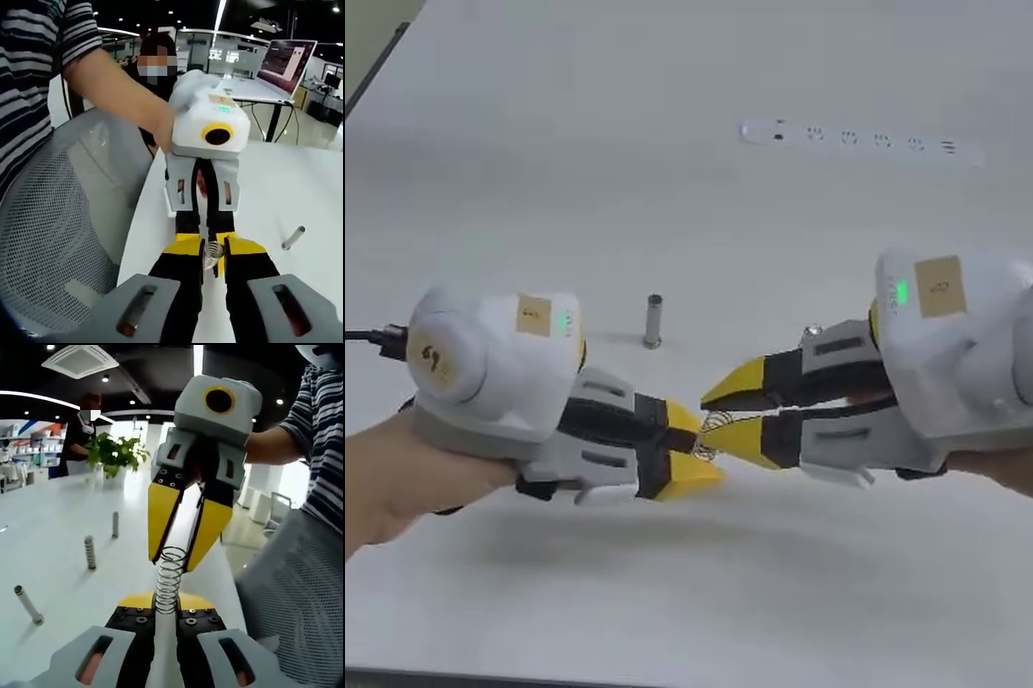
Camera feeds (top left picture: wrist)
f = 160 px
Q: How far apart are the open laptop seen at [286, 64] and the spring seen at [213, 250] in real space, point to point (centimeters)? Reply in plain English.
A: In the real scene, the open laptop seen at [286, 64] and the spring seen at [213, 250] are separated by 64.5 centimeters, point to point.
Q: How far apart are the spot at [83, 231] and the spot at [327, 188] in real space, point to point (centimeters)? Reply in plain English.
A: In the real scene, the spot at [83, 231] and the spot at [327, 188] are separated by 54.5 centimeters, point to point.
Q: How far apart are the spot at [235, 105] and the spot at [203, 292] in real space, point to point (centimeters)? Reply in plain English.
A: In the real scene, the spot at [235, 105] and the spot at [203, 292] are separated by 22.5 centimeters, point to point.
Q: How far apart are the spot at [132, 203] and the spot at [268, 232] in real space, point to point (centimeters)? Reply in plain English.
A: In the real scene, the spot at [132, 203] and the spot at [268, 232] are separated by 26.2 centimeters, point to point.
Q: The spot at [327, 220] — depth (centimeters)? Reply in plain English.
A: The z-distance from the camera to the spot at [327, 220] is 21.5 centimeters.
Q: camera to the open laptop seen at [286, 64] distance pls
Answer in centimeters. Reply in plain English.
A: The camera depth at the open laptop seen at [286, 64] is 38.9 centimeters.
Q: Depth reading at the spot at [235, 105] (centimeters)? Reply in plain English.
A: The image puts the spot at [235, 105] at a depth of 12.8 centimeters.
